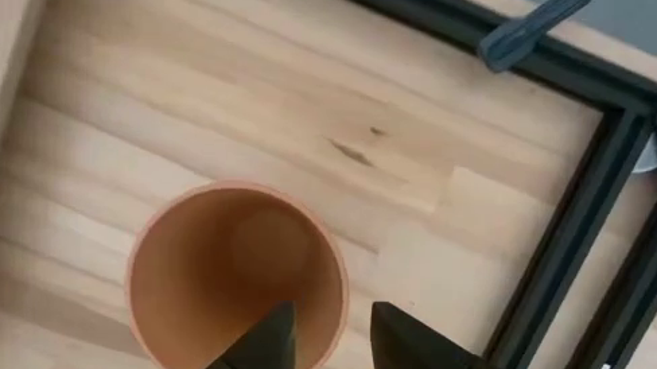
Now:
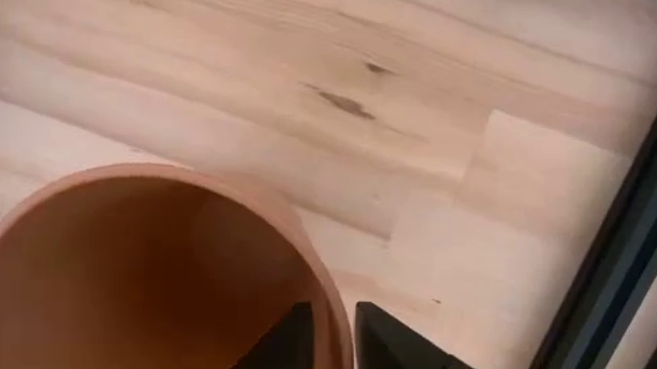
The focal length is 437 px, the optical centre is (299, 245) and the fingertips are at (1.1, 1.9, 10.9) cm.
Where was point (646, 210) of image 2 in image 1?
[559, 242]
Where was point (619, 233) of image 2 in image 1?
[543, 259]
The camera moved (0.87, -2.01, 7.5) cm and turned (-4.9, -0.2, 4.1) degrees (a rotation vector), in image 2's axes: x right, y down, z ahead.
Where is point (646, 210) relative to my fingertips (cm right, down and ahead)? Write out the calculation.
In image 1: (559, 242)
Lens distortion: small
Without the rotation = (559, 242) rotated by (4.9, 0.2, -4.1) degrees = (560, 186)
Parallax in x = 560 - 646 = -86 px
Pixels from centre = 560 - 299 = 261 px
Depth = (focal length * move right - pixels from centre * move ahead) / parallax = (437 * 0.87 - 261 * 7.5) / (-86) = (380.19 - 1957.5) / (-86) = -1577.31 / (-86) = 18.3 cm
Right of the camera ~ 14.7 cm
Down from the camera ~ -1.5 cm
From the fingertips = (right, down, depth) - fingertips = (14.7, -1.5, 18.3) - (1.1, 1.9, 10.9) = (13.6, -3.4, 7.4) cm
Between the fingers? no
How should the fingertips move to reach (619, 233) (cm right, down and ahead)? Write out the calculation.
In image 1: (543, 259)
Lens distortion: small
Without the rotation = (543, 259) rotated by (4.9, 0.2, -4.1) degrees = (545, 204)
Parallax in x = 545 - 619 = -74 px
Pixels from centre = 545 - 299 = 246 px
Depth = (focal length * move right - pixels from centre * move ahead) / parallax = (437 * 0.87 - 246 * 7.5) / (-74) = (380.19 - 1845) / (-74) = -1464.81 / (-74) = 19.8 cm
Right of the camera ~ 14.7 cm
Down from the camera ~ -0.5 cm
From the fingertips = (right, down, depth) - fingertips = (14.7, -0.5, 19.8) - (1.1, 1.9, 10.9) = (13.6, -2.4, 8.9) cm
Between the fingers? no
